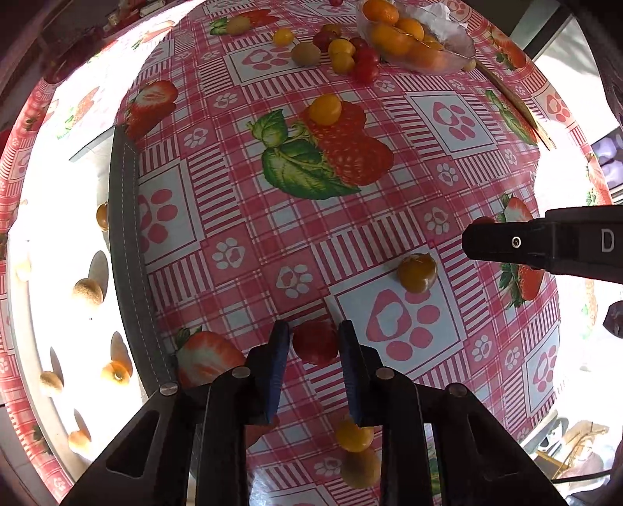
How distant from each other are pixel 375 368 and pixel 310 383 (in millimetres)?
55

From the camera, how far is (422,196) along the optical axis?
141 millimetres

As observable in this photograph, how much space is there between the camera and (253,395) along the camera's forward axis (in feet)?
0.235

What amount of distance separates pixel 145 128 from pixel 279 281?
0.176 metres

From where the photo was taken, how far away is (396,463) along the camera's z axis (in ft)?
0.133

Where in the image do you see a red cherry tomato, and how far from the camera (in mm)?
(315, 343), 115 mm

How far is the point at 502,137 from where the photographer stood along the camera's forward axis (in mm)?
156

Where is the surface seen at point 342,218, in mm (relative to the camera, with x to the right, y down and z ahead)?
(16, -27, 136)

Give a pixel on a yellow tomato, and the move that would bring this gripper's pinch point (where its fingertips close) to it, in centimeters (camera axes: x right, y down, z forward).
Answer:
(325, 110), offset (0.8, -13.4, 0.0)

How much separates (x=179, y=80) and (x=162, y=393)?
248 millimetres

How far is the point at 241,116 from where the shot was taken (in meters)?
0.144

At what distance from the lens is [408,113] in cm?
15.1

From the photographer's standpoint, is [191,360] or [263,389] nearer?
[263,389]

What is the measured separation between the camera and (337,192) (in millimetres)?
138

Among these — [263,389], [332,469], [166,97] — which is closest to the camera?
[263,389]

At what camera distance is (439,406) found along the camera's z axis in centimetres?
6.2

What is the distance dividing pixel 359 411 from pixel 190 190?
15.1cm

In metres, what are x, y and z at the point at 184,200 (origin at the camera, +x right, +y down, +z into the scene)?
(-0.083, -0.042, 0.134)

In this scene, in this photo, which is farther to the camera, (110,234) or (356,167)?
(356,167)
